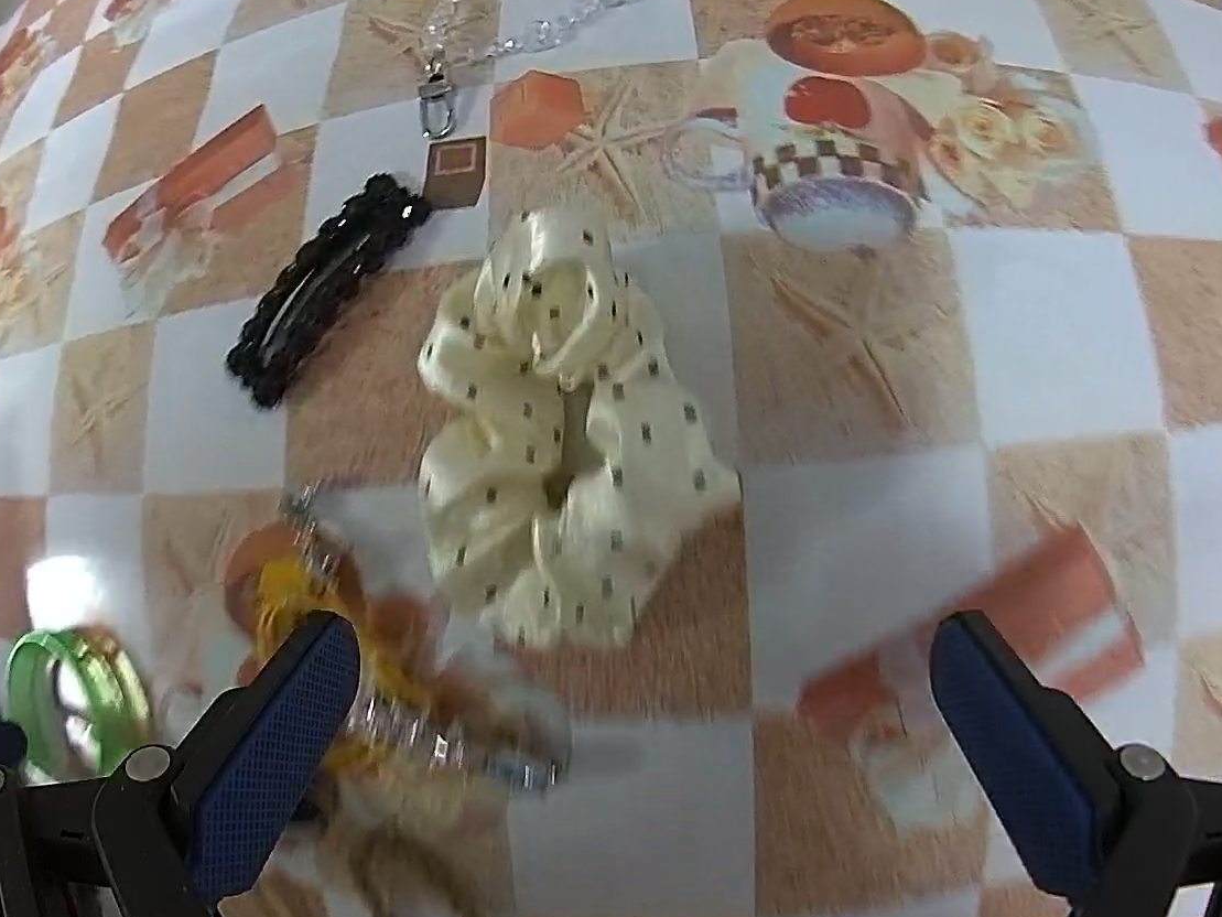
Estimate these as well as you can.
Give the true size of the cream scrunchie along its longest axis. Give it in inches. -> 3.7 inches.
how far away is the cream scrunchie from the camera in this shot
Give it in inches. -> 5.9 inches.
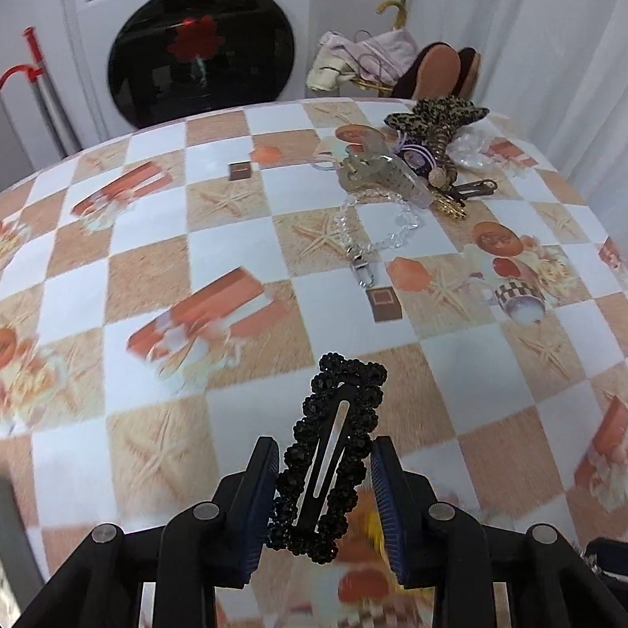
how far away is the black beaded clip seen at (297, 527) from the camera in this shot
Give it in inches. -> 4.4 inches.
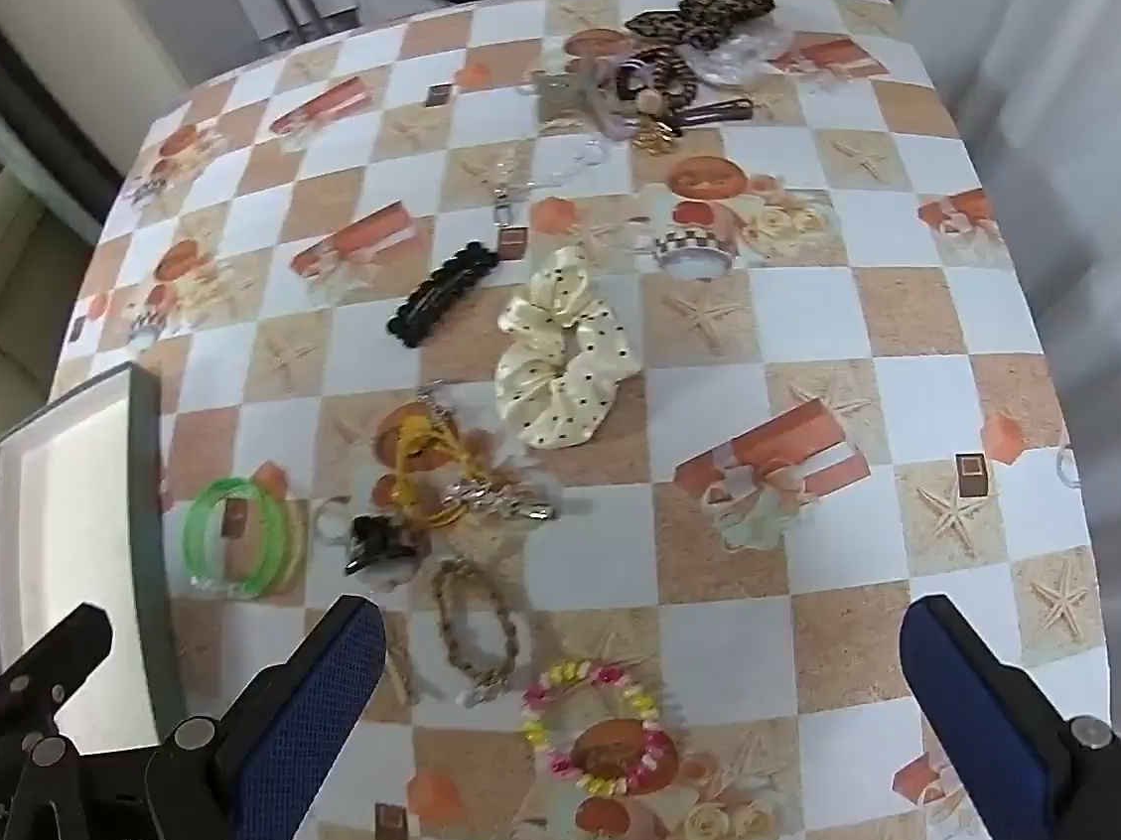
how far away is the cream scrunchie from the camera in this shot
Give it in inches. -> 12.6 inches.
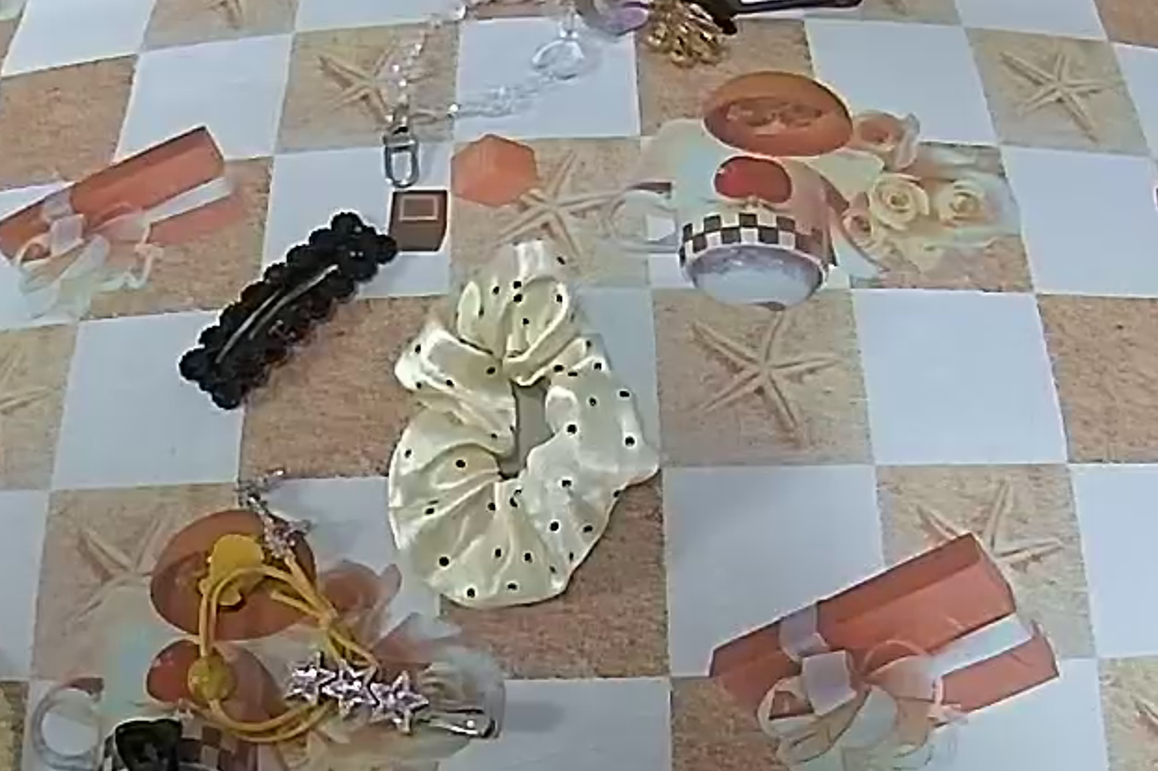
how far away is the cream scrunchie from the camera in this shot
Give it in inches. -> 13.0 inches.
